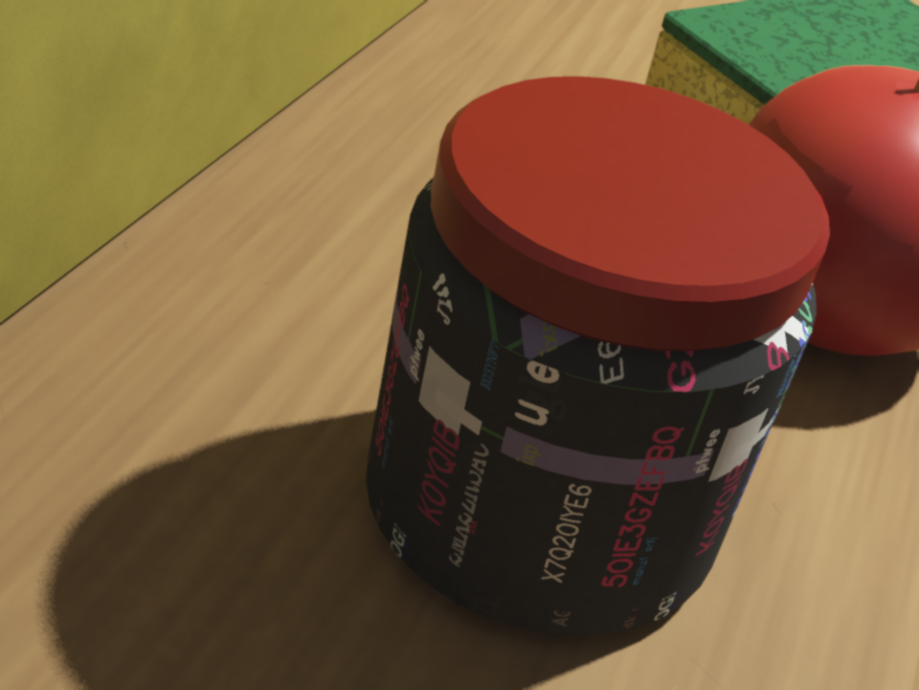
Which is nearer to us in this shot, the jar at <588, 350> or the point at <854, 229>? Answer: jar at <588, 350>
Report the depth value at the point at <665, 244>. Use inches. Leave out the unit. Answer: 9.7
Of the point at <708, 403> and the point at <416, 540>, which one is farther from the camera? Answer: point at <416, 540>
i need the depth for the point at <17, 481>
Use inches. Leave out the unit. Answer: 12.0
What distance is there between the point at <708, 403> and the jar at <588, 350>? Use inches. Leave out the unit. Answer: 1.0
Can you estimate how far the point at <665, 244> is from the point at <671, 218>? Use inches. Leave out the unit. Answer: 0.4
